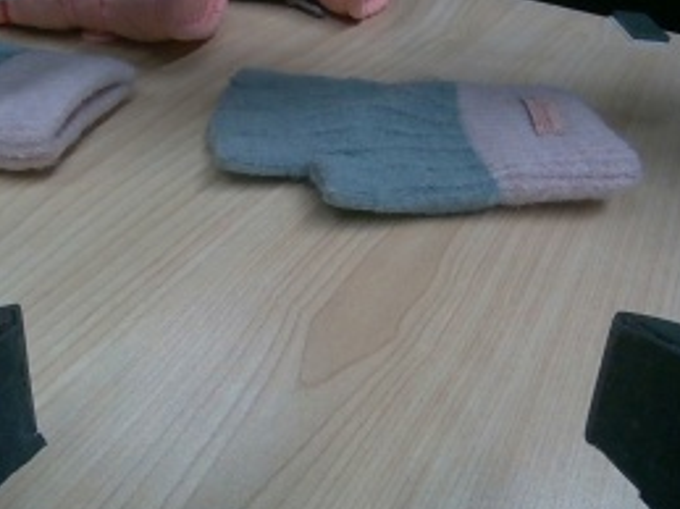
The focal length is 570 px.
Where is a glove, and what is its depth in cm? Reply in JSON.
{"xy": [429, 145], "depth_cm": 22.1}
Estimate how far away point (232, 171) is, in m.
0.221
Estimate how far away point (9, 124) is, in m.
0.206
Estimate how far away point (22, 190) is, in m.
0.206
